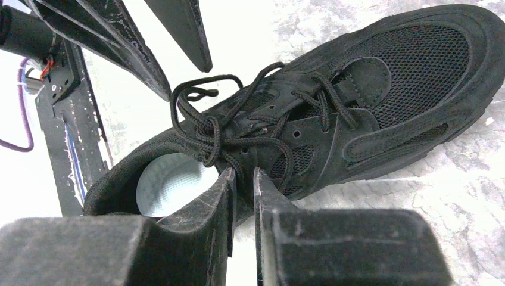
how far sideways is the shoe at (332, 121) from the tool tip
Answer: right by 4.7 centimetres
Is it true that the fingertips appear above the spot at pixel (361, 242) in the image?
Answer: yes
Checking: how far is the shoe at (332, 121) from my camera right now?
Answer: about 14.1 centimetres
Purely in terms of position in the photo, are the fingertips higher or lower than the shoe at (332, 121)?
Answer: lower
